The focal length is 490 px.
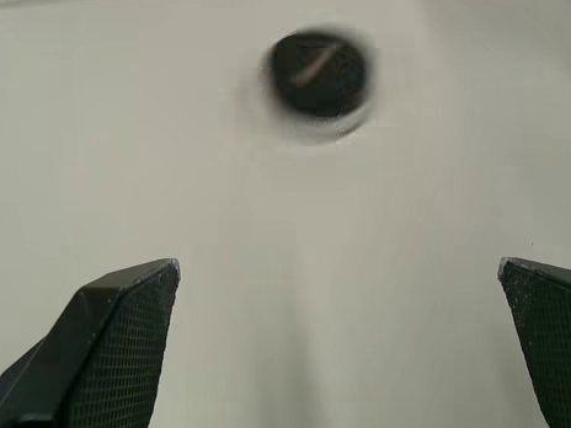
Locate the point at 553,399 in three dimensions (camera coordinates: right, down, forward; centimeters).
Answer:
(4.5, 3.1, 8.0)

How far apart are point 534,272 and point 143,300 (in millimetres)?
70

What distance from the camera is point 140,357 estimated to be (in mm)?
78

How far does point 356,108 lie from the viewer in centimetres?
22.9

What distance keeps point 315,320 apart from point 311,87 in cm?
10.9

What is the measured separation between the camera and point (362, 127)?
0.815 feet

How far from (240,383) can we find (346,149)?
0.123 meters

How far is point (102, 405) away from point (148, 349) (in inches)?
0.71

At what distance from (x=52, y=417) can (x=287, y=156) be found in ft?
0.636

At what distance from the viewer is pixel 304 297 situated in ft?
0.638

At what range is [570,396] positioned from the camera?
0.076 m

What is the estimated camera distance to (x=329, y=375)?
0.176 m

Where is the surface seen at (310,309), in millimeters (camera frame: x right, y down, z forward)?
(10, 37, 191)

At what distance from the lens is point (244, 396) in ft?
0.566

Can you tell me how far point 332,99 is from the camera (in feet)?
0.746

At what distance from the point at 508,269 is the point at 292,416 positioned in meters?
0.101

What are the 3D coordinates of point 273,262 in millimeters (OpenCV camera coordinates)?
(-5, 20, 205)

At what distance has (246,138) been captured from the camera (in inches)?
9.82
